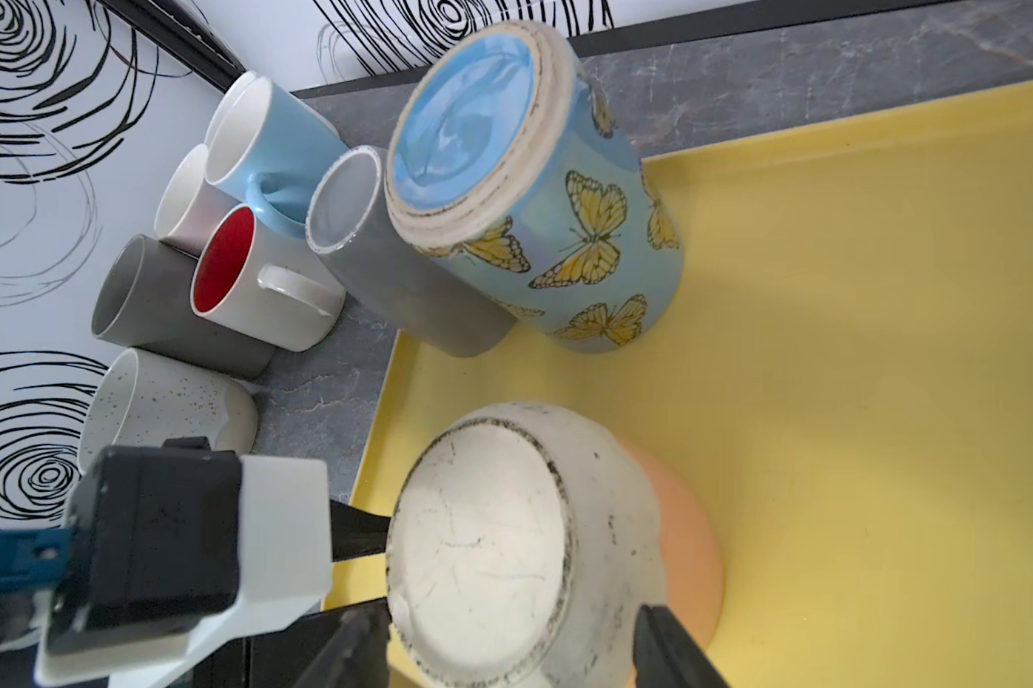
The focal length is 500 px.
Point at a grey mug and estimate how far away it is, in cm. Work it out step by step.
Location: (400, 268)
Edge pixels: (325, 172), (470, 356)
Apparent span = sqrt((470 - 325)^2 + (356 - 172)^2) = 234 px
True span: about 11.7 cm
Depth = focal length * true span / apparent span = 500 * 11.7 / 234 = 25.0 cm
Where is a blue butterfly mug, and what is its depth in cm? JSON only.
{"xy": [546, 200], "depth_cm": 15.7}
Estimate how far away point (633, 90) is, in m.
0.287
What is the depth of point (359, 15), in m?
0.472
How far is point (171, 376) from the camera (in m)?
0.365
